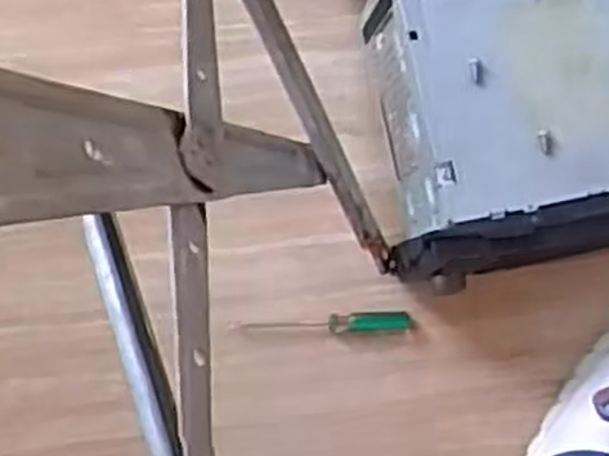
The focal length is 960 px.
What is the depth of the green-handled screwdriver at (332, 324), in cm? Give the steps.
Edge pixels: (236, 329), (415, 321)
Actual span parallel to the image plane ~ 11.7 cm
Apparent span = sqrt((415 - 236)**2 + (329 - 321)**2) = 179 px
Depth = focal length * actual span / apparent span = 960 * 11.7 / 179 = 62.7 cm
